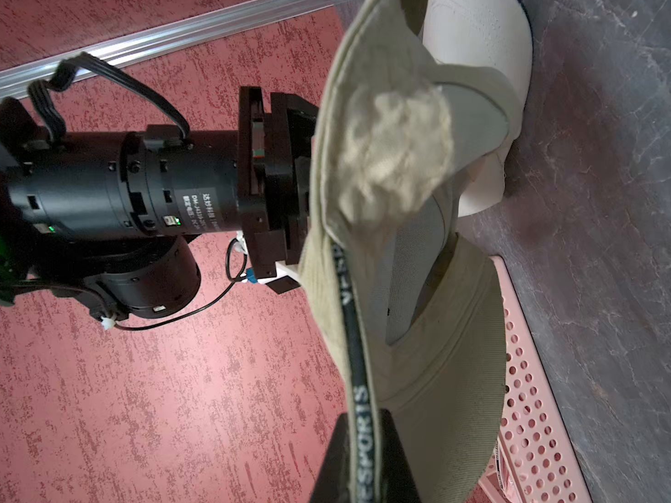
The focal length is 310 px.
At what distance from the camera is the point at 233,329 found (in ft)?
2.09

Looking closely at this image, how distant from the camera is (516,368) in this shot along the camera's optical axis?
333mm

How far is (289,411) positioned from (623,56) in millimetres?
661

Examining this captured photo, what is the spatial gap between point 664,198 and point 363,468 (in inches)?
8.81

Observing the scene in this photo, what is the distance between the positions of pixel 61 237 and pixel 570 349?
0.40m

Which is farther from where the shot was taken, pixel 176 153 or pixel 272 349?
pixel 272 349

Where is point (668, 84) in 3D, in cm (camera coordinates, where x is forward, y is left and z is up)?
(14.5, -17.5, 8.2)

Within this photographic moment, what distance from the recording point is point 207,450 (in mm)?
613

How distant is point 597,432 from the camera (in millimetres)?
281

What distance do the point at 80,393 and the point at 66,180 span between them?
64.3cm

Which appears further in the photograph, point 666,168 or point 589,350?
point 589,350

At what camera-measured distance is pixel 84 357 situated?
0.63 m

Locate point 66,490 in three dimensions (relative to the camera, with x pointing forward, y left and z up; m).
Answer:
(0.606, 0.480, -0.404)

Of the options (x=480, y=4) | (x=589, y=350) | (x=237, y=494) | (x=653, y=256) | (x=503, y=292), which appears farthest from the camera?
(x=237, y=494)

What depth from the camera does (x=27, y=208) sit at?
0.16 metres

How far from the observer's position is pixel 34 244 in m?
0.18

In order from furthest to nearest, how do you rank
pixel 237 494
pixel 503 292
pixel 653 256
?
pixel 237 494
pixel 503 292
pixel 653 256

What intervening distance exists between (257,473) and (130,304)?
20.64 inches

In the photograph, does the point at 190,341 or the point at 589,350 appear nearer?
the point at 589,350

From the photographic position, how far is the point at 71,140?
0.16 meters

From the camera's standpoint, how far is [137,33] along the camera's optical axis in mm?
667

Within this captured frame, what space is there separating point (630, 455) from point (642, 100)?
280mm

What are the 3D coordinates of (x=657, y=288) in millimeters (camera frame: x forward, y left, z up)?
(183, -211, -23)
